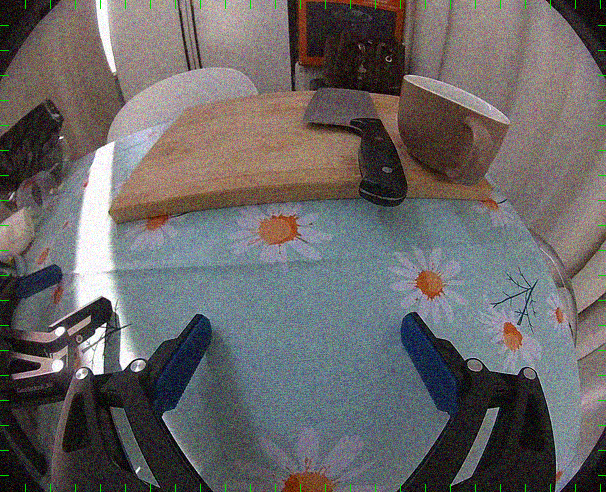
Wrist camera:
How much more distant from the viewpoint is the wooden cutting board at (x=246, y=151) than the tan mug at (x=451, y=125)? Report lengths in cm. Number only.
7.0
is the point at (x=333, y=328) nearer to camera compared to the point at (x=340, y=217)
yes
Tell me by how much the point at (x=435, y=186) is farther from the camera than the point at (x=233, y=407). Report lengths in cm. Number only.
6.9
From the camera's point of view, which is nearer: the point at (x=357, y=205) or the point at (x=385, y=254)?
point at (x=385, y=254)
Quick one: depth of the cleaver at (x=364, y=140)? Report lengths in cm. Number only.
15.7
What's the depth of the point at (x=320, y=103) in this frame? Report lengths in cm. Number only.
24.3
